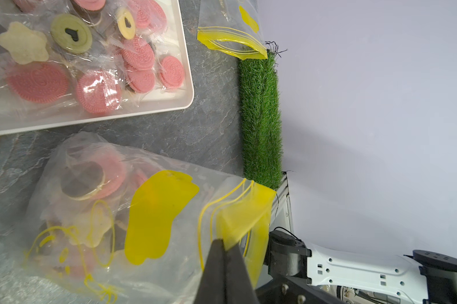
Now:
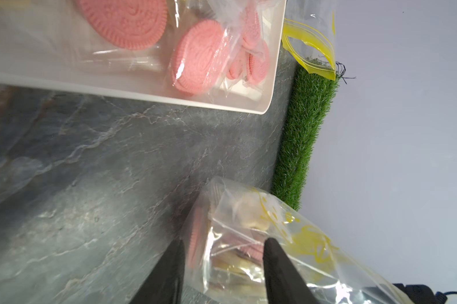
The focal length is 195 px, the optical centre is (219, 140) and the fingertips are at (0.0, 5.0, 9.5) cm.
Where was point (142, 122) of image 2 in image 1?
[79, 137]
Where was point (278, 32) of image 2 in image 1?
[183, 44]
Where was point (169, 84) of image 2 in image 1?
[85, 111]
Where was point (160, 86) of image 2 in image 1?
[79, 114]
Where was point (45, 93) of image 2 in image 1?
[13, 136]
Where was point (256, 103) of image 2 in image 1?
[181, 101]
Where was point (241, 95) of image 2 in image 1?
[157, 100]
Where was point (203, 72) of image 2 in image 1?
[102, 98]
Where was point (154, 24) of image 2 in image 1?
[59, 84]
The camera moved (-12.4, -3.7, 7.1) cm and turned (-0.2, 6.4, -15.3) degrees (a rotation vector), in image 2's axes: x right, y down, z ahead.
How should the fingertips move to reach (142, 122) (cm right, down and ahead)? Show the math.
In image 1: (79, 137)
Lens distortion: small
With the camera's turn undone = (79, 137) rotated by (0.2, -6.4, 15.3) degrees = (50, 93)
Shift in x = 50 - 142 = -92 px
Pixels from centre = 50 - 219 = -169 px
Depth = (focal length * move right - pixels from centre * move ahead) / shift = (195 * (-12.4) - (-169) * 7.1) / (-92) = (-2418 - (-1199.9)) / (-92) = -1218.1 / (-92) = 13.2 cm
Right of the camera = (x - centre x) * depth / focal length = (142 - 219) * 13.2 / 195 = -5.2 cm
Down from the camera = (y - centre y) * depth / focal length = (122 - 140) * 13.2 / 195 = -1.2 cm
Offset = (right, down, depth) - fingertips = (-5.2, -1.2, 13.2) - (0.0, 5.0, 9.5) = (-5.2, -6.2, 3.7) cm
Would the fingertips close on that exact spot? no
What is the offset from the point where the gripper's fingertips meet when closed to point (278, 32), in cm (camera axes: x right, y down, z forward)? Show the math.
In image 1: (183, 44)
Lens distortion: small
With the camera's turn undone = (183, 44) rotated by (0.2, -6.4, 15.3) degrees = (188, 32)
Shift in x = 188 - 278 = -90 px
Pixels from centre = 188 - 219 = -31 px
Depth = (focal length * move right - pixels from centre * move ahead) / shift = (195 * (-12.4) - (-31) * 7.1) / (-90) = (-2418 - (-220.1)) / (-90) = -2197.9 / (-90) = 24.4 cm
Right of the camera: about 7.4 cm
Down from the camera: about -12.8 cm
Offset = (right, down, depth) - fingertips = (7.4, -12.8, 24.4) - (0.0, 5.0, 9.5) = (7.4, -17.8, 14.9) cm
Would the fingertips close on that exact spot? no
